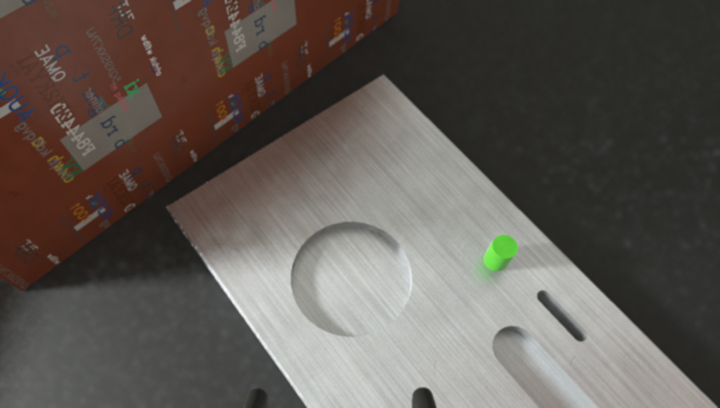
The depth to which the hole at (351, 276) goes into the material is 0.5 cm.
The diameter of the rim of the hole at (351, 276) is 4.3 cm.
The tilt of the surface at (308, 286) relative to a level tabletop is 0 deg.
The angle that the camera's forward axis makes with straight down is 27 deg.
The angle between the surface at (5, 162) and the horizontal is 90 deg.
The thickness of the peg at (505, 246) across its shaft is 0.9 cm.
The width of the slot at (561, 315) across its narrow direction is 0.5 cm.
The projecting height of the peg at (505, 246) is 1.3 cm.
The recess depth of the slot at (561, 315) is 0.8 cm.
